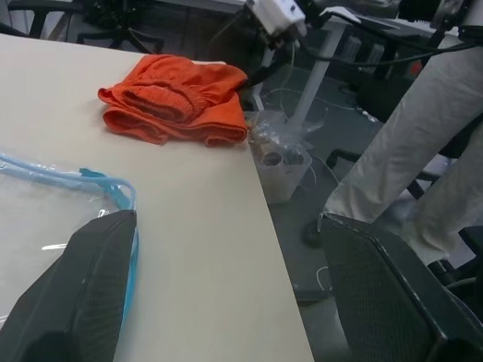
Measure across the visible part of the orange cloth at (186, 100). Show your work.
True size ≈ 18.1 cm
Edges: (99, 97), (238, 102)
Size in the image = √((238 - 99)² + (102 - 97)²) = 139 px
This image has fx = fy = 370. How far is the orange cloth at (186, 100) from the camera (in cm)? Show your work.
Depth = focal length · true size / size in the image = 370 · 18.1 / 139 = 48.2 cm
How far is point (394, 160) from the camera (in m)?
0.986
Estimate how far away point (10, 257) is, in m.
0.279
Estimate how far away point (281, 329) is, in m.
0.274
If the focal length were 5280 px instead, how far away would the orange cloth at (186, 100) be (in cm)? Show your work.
Depth = focal length · true size / size in the image = 5280 · 18.1 / 139 = 687.5 cm
